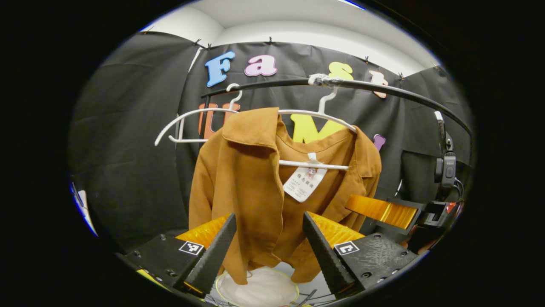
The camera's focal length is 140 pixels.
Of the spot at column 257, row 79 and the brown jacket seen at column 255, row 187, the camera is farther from the spot at column 257, row 79.
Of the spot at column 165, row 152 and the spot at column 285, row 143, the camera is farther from the spot at column 165, row 152.
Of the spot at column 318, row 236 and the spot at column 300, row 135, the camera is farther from the spot at column 300, row 135.
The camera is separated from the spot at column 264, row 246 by 0.231 metres.
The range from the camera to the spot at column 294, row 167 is 0.214 metres.
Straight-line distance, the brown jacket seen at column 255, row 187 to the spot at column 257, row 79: 0.790 metres.
